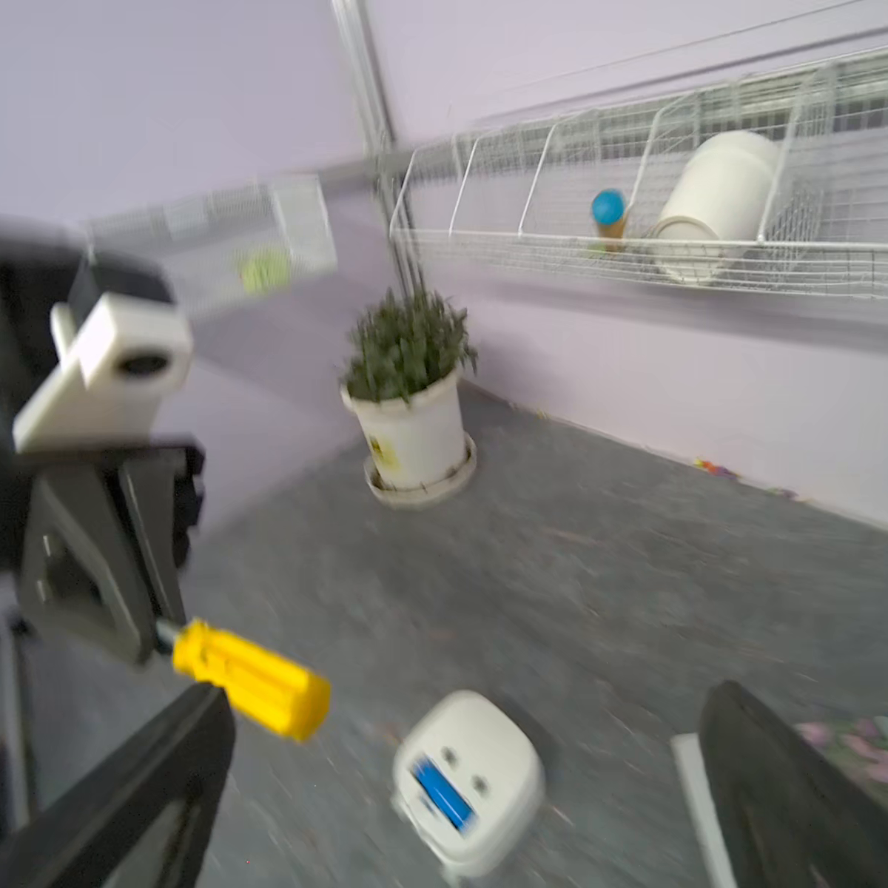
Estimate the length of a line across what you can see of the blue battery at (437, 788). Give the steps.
Actual size ≈ 5.2 cm
Edges: (416, 764), (468, 823)
Size in pixels = sqrt((468 - 416)^2 + (823 - 764)^2) = 79 px
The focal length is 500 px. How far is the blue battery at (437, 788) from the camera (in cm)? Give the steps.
Distance from the camera = focal length * actual size / size in pixels = 500 * 5.2 / 79 = 32.9 cm
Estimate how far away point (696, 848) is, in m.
0.329
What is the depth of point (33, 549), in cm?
19.2
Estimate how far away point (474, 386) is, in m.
0.955
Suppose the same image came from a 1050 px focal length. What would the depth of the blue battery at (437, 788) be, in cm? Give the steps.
Distance from the camera = focal length * actual size / size in pixels = 1050 * 5.2 / 79 = 69.1 cm
